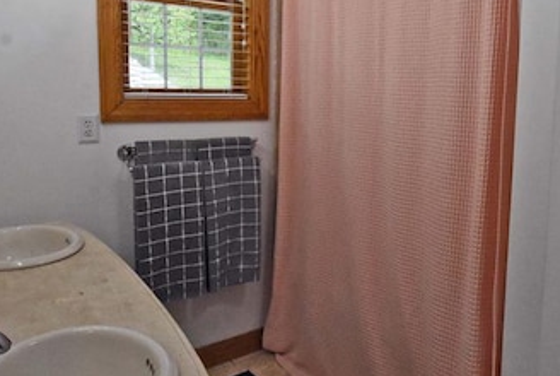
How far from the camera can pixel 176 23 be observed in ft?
7.03

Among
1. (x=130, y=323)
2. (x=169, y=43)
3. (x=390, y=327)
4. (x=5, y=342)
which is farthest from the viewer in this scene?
(x=169, y=43)

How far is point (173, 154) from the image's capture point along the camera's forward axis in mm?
2169

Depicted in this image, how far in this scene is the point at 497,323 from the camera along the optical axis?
1380mm

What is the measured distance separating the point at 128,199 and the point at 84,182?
181 mm

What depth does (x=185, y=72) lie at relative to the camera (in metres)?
2.20

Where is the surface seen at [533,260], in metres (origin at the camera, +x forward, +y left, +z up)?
(1.23, -0.69, -0.20)

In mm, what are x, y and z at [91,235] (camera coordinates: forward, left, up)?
(1932, 657, -154)

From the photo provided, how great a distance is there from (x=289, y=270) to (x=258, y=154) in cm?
59

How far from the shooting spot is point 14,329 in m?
1.27

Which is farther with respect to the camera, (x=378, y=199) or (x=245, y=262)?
(x=245, y=262)

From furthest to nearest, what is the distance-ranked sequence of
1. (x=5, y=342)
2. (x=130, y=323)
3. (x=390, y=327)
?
(x=390, y=327) → (x=130, y=323) → (x=5, y=342)

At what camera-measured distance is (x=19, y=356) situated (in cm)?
113

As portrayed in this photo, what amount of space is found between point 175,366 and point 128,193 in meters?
1.26

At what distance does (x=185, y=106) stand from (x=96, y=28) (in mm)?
456

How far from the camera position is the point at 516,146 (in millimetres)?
1221

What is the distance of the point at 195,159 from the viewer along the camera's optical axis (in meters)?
2.22

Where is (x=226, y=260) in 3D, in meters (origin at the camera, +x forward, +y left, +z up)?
(2.31, 0.22, -0.32)

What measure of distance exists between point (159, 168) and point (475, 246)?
1296 millimetres

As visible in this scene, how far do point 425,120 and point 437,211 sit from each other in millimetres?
302

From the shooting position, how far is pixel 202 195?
7.19 ft

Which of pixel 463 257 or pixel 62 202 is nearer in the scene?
pixel 463 257
